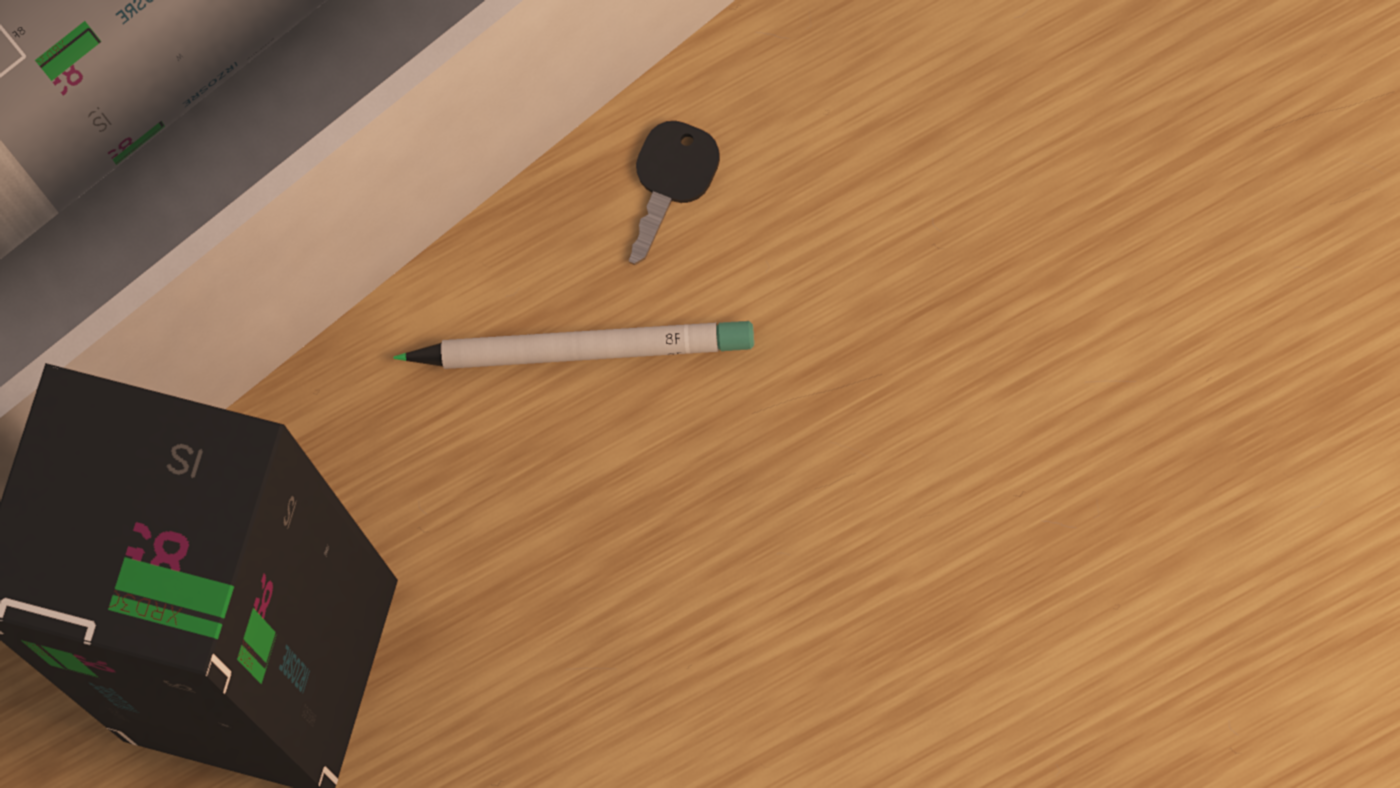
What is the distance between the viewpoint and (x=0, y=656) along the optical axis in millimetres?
1361

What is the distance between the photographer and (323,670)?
4.219ft

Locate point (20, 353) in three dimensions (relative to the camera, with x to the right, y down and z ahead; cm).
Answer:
(-20.9, -1.2, 138.2)

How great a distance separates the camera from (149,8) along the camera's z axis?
1331 mm

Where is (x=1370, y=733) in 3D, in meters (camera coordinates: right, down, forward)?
(0.196, 0.099, 1.318)

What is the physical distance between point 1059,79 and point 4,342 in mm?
334

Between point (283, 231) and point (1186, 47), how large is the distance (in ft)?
0.946

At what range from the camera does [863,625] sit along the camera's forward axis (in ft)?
4.396

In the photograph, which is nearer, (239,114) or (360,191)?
(360,191)

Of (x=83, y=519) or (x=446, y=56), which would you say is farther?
(x=446, y=56)

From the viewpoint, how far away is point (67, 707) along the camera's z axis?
4.446ft

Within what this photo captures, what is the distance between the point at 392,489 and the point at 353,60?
0.450ft

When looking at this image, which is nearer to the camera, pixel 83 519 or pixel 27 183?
pixel 83 519

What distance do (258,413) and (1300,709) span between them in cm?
32.7

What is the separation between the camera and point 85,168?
1.347 meters

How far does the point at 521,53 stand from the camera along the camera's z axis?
130.4cm

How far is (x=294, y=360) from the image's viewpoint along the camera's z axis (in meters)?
1.376
